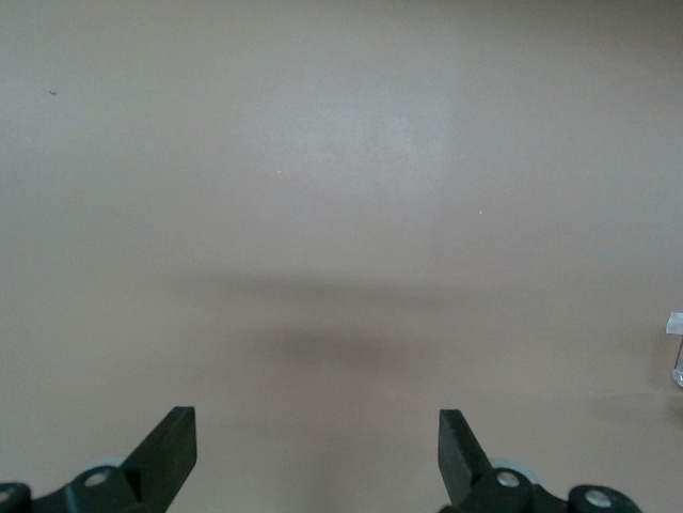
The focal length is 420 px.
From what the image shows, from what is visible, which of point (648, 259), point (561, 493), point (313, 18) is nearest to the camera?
point (313, 18)

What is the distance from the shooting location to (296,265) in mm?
564

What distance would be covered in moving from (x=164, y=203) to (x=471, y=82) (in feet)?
1.417

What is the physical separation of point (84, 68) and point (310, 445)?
23.39 inches

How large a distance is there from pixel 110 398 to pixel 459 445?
61.7cm

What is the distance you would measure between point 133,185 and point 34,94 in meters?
0.169

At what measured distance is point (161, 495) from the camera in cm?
12.5

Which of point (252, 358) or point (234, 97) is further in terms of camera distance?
point (252, 358)

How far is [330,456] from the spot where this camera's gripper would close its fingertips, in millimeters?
492

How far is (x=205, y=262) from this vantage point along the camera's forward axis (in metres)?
0.565

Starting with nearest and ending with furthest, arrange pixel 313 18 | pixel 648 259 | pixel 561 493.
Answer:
pixel 313 18 → pixel 648 259 → pixel 561 493

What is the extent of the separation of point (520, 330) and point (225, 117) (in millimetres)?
492

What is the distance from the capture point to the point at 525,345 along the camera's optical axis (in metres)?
0.577

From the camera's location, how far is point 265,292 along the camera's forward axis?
570mm

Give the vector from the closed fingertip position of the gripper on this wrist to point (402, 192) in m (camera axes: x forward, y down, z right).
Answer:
(0.384, -0.152, 0.087)

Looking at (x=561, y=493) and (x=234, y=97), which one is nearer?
(x=234, y=97)

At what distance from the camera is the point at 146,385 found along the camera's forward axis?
0.590 m

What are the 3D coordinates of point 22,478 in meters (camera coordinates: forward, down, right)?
(0.610, 0.321, -0.477)

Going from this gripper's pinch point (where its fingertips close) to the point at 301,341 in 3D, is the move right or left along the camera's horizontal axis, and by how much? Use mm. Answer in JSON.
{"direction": "left", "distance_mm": 50}

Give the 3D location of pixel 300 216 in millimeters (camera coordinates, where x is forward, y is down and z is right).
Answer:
(554, -60, -59)

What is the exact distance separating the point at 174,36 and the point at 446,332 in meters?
0.529

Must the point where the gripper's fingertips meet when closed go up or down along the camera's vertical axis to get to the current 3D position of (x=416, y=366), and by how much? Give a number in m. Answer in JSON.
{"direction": "down", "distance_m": 0.085}

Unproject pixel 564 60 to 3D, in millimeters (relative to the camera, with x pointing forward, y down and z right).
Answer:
(522, -255, 279)

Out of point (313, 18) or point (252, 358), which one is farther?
point (252, 358)

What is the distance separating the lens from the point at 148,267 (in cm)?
56.7

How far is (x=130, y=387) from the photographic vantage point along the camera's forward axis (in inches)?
23.25

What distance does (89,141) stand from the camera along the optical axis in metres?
0.543
